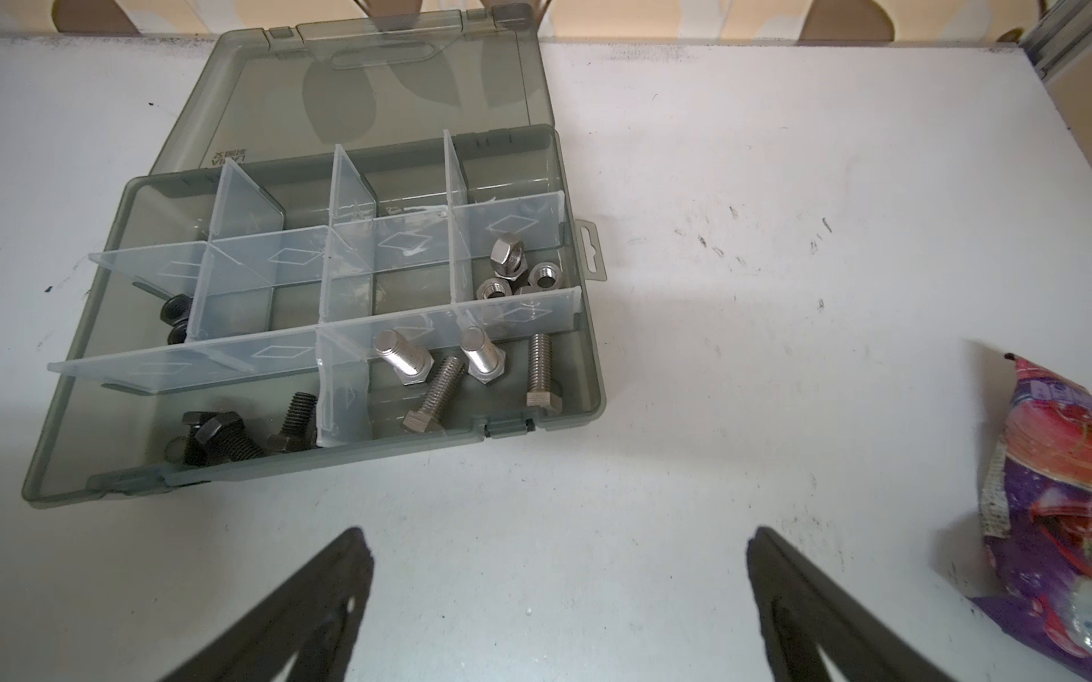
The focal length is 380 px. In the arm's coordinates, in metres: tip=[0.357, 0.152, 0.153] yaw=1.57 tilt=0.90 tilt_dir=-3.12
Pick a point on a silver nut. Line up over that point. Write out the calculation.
Silver nut: at (491, 285)
Spot straight below the gripper: (561, 540)
Gap right in the picture ≈ -0.049 m
Gap up in the picture ≈ 0.150 m
Picture right, in the arm's axes = (cos(yaw), sin(yaw)) = (cos(1.57), sin(1.57)) = (0.001, 1.000)
Picture up, in the arm's axes = (-sin(yaw), cos(yaw)) = (-1.000, 0.001)
Move = gap right × picture right + gap up × picture up = -0.049 × (0.001, 1.000) + 0.150 × (-1.000, 0.001) = (-0.150, -0.049) m
New position = tip + move = (0.357, 0.152) + (-0.150, -0.049) = (0.207, 0.103) m
Length of the move = √((-0.150)² + (-0.049)²) = 0.158 m
Already lined up (within 0.02 m)? 0.158 ≥ 0.02, so no
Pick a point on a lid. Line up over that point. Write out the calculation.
Lid: at (358, 83)
Spot straight below the gripper: (561, 540)
Gap right in the picture ≈ -0.197 m
Gap up in the picture ≈ 0.368 m
Picture right, in the arm's axes = (cos(yaw), sin(yaw)) = (cos(1.57), sin(1.57)) = (0.001, 1.000)
Picture up, in the arm's axes = (-sin(yaw), cos(yaw)) = (-1.000, 0.001)
Move = gap right × picture right + gap up × picture up = -0.197 × (0.001, 1.000) + 0.368 × (-1.000, 0.001) = (-0.368, -0.197) m
New position = tip + move = (0.357, 0.152) + (-0.368, -0.197) = (-0.011, -0.045) m
Length of the move = √((-0.368)² + (-0.197)²) = 0.417 m
Already lined up (within 0.02 m)? 0.417 ≥ 0.02, so no
